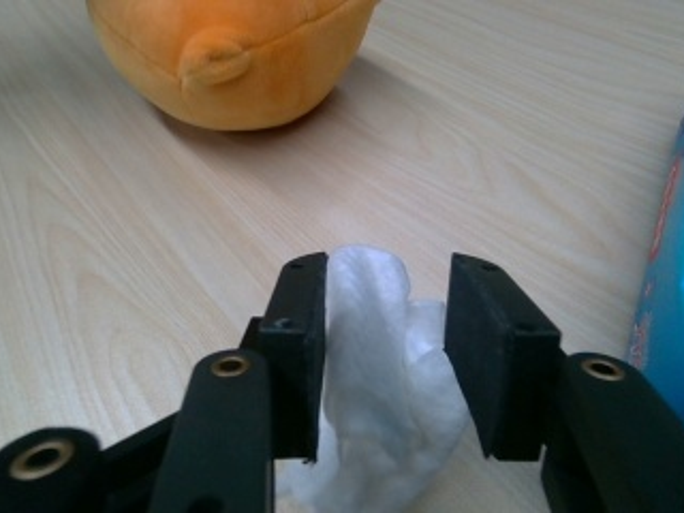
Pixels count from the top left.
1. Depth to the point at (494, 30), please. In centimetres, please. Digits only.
31.7
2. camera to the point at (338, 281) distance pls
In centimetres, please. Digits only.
9.8
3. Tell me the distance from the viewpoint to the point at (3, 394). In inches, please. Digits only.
6.5
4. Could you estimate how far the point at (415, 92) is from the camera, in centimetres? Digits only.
27.3
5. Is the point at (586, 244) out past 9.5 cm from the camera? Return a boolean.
true
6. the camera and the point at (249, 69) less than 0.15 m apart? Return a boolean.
false
